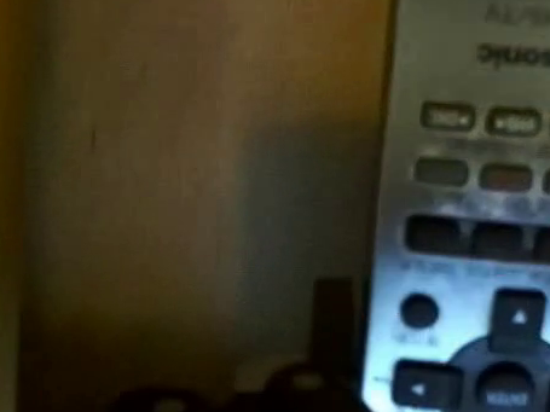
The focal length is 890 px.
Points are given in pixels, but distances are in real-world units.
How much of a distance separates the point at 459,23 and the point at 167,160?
156mm

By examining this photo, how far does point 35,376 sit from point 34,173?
0.222 feet

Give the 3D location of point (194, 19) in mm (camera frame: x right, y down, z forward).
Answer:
(-23, -55, 262)

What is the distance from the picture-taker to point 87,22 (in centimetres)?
27.2

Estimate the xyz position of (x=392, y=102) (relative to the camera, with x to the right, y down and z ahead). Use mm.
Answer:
(18, -16, 133)

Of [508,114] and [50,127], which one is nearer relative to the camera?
[508,114]

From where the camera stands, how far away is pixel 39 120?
28.2 centimetres

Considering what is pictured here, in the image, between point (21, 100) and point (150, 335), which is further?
point (150, 335)

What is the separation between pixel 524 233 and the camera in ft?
0.437

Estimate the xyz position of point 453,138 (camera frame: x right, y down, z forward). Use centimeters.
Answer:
(2.7, -1.0, 13.2)

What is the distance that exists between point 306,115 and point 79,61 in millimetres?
73

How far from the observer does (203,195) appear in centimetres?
27.0

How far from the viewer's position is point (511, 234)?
13.3 centimetres

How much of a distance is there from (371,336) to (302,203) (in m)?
0.125

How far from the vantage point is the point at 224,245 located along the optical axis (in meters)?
0.271

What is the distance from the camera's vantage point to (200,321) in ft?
0.911

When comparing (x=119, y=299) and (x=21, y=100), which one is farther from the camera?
(x=119, y=299)

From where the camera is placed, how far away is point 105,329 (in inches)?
11.32

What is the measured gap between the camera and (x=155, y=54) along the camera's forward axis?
26.8cm

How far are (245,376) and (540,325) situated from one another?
0.147 meters
